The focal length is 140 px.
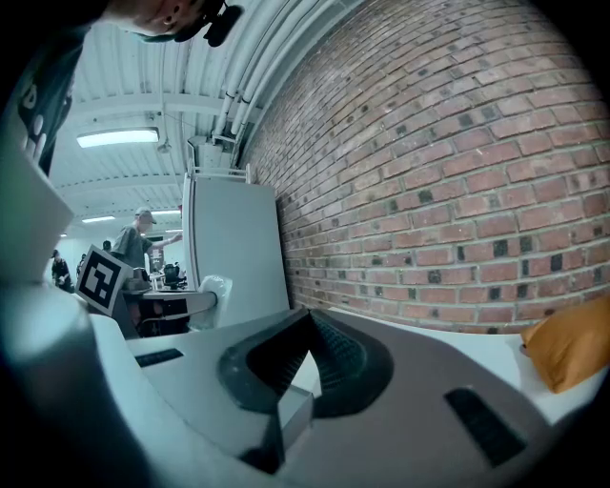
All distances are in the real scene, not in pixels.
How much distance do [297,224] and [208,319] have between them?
0.723 metres

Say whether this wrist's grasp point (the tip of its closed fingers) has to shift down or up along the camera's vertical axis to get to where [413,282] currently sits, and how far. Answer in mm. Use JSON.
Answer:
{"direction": "down", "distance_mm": 81}

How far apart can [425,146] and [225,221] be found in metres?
0.907

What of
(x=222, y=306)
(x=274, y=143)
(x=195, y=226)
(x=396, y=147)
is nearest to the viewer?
(x=222, y=306)

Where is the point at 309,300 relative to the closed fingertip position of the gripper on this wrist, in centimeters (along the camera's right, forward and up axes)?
(1.1, 71.7, -31.2)

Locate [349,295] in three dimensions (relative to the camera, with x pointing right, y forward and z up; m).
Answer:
(0.177, 0.590, -0.244)

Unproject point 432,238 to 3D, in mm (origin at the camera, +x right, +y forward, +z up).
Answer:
(351, 336, 3)

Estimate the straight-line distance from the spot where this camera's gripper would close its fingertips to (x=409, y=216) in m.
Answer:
0.437

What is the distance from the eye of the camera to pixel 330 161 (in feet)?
2.005

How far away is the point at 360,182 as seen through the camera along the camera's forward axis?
50.5 centimetres

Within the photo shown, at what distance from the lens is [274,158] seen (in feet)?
3.443

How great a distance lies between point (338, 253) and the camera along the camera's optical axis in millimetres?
621

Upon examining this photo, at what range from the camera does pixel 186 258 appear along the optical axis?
22.72 inches

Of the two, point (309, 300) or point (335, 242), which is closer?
point (335, 242)

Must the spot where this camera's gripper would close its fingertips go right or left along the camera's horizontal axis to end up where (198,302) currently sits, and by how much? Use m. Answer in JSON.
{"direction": "left", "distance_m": 0.137}

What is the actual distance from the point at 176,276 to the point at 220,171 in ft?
14.974

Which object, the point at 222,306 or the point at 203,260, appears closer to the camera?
the point at 222,306

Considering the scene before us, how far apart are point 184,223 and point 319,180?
71.1 cm

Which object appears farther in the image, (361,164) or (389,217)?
(361,164)

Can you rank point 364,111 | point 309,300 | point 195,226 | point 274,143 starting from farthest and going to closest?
point 274,143 > point 309,300 > point 195,226 > point 364,111

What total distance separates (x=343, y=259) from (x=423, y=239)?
321 millimetres

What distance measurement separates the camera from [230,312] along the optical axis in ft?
2.165

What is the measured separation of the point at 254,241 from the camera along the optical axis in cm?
80.3

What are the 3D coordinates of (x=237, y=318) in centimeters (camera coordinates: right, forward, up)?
(-38.3, 67.8, -42.8)

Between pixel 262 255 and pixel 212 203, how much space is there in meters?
0.407

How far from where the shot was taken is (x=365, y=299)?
0.527 m

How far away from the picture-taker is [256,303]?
76.1 cm
